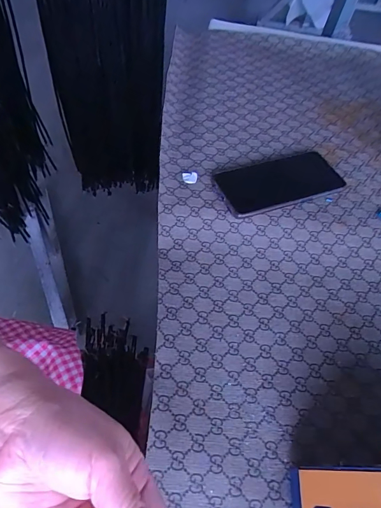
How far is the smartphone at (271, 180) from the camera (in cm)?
44.0
